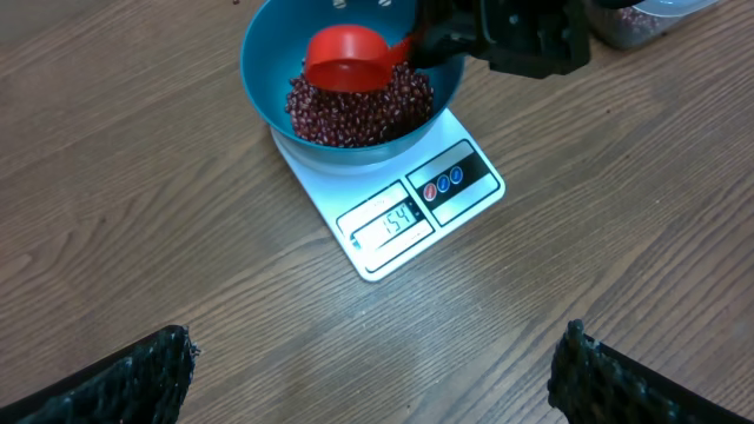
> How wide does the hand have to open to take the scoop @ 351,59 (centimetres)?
5.8 centimetres
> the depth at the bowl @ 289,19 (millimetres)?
313 millimetres
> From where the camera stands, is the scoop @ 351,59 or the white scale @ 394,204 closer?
the scoop
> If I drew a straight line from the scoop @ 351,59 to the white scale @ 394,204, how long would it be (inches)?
5.0 inches
